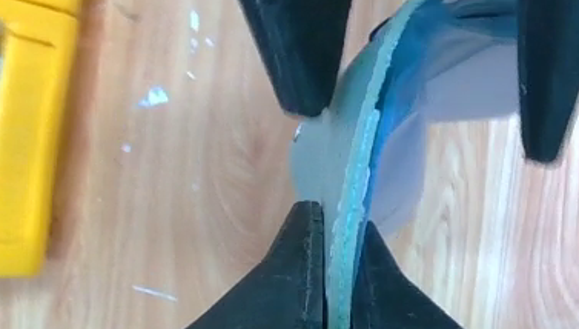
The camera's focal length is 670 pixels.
Weighing pixel (x=2, y=125) against pixel (x=370, y=259) for camera distance, the nearer is pixel (x=370, y=259).
Measured point to point, the card holder at (x=347, y=156) and pixel (x=174, y=37) are 247 millimetres apart.
The depth gap between the card holder at (x=347, y=156) and the farther pixel (x=16, y=235) is 204 millimetres.
The distance between the lens and pixel (x=174, y=37) is 327 millimetres.
